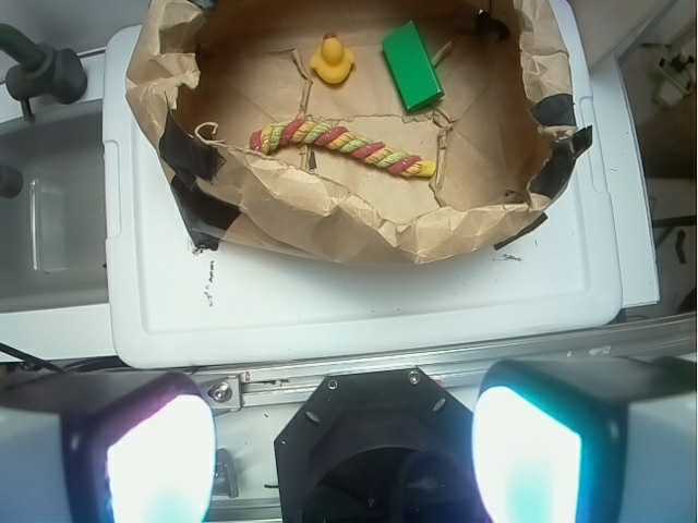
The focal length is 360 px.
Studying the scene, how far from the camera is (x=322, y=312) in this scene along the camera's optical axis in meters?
0.282

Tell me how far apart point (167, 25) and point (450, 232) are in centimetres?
19.6

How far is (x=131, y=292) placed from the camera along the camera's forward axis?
0.285 meters

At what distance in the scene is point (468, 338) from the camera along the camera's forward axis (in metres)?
0.280

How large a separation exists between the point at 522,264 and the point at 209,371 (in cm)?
26.4

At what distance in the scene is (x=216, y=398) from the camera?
276mm

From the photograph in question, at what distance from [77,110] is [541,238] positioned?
411 mm

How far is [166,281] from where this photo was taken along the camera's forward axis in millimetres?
286

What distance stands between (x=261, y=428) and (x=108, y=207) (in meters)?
0.219

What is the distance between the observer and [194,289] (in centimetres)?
28.5

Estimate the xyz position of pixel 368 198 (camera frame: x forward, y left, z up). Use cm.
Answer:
(28.4, -2.9, 5.4)

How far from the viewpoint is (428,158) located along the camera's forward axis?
28.5cm

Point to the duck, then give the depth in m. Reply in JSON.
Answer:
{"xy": [331, 58], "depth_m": 0.272}

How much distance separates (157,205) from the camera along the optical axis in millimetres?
289

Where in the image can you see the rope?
(344,143)

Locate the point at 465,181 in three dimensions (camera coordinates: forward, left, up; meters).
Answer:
(0.282, -0.106, 0.068)
